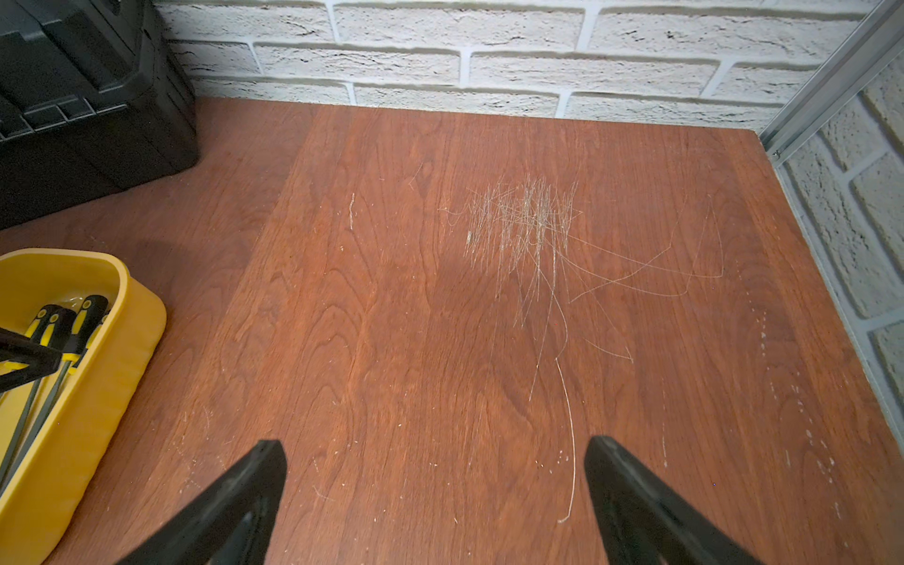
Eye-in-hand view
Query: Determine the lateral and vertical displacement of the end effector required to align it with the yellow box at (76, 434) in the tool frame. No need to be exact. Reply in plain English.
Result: You'd move 10 inches to the left and 4 inches down.
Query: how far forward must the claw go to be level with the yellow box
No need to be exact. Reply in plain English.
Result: 4 inches ahead.
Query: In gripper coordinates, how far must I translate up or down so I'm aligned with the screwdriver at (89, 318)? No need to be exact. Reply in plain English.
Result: You'd move 3 inches down.
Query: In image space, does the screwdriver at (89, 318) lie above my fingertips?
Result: Yes.
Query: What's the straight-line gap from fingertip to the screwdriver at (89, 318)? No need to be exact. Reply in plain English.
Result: Something like 14 inches.
